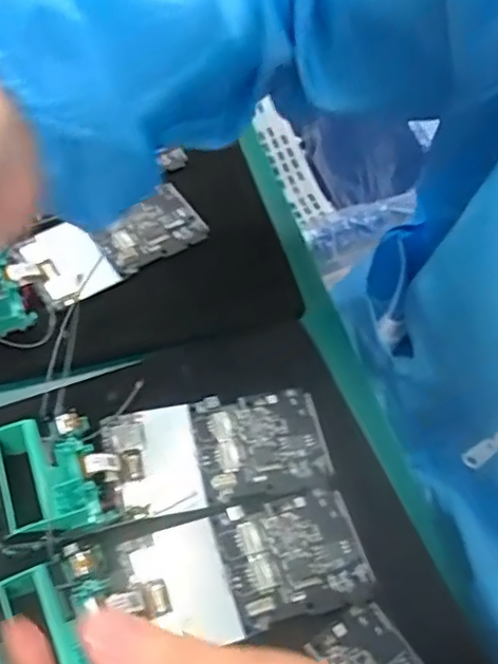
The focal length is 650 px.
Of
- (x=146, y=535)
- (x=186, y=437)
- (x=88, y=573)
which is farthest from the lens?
(x=186, y=437)

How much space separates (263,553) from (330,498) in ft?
0.170

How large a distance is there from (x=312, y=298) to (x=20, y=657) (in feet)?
1.219

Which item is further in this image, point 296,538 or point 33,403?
point 33,403

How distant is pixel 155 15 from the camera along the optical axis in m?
0.275

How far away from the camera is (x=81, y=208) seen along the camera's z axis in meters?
0.279

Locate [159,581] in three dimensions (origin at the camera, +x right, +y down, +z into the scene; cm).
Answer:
(-4.9, 13.6, 34.4)

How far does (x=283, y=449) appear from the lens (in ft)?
1.286

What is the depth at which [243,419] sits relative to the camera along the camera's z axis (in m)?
0.401

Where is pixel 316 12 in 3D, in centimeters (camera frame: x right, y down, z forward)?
(3.2, -15.5, 32.9)

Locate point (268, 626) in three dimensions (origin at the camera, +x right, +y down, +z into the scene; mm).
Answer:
(10, 155, 334)

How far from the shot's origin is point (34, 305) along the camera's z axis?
1.408 ft

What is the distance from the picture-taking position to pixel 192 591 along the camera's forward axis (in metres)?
0.343

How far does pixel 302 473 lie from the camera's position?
1.263 ft

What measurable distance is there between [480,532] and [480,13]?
24.4 cm

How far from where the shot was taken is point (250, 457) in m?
0.387

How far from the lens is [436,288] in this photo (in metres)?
0.339

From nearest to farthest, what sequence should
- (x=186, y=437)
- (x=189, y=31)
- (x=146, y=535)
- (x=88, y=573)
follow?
(x=189, y=31), (x=88, y=573), (x=146, y=535), (x=186, y=437)

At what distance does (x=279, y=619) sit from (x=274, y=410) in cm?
12.4

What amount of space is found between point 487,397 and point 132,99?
0.654 ft

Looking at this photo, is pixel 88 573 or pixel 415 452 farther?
pixel 415 452

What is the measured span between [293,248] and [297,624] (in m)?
0.290

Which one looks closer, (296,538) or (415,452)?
(296,538)
